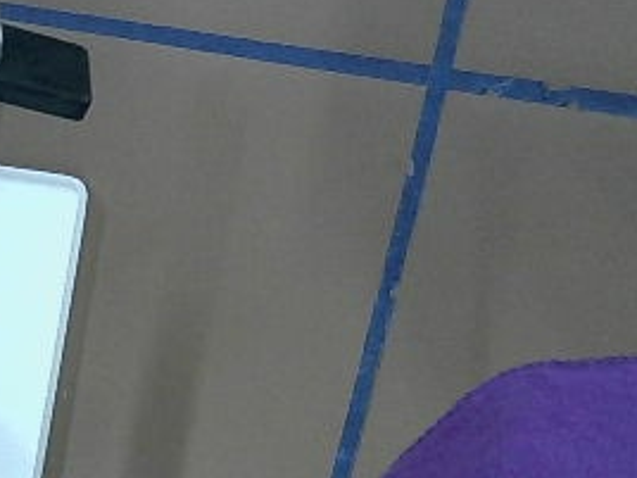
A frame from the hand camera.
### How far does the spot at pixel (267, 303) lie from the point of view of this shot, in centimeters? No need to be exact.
approximately 56 centimeters

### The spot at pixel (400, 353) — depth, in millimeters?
approximately 536 millimeters

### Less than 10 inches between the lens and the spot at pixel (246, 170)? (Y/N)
N

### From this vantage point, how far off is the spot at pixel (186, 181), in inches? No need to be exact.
approximately 23 inches

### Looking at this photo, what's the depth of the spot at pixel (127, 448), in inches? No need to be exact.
approximately 23 inches

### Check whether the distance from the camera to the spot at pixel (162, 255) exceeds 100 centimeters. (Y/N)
N

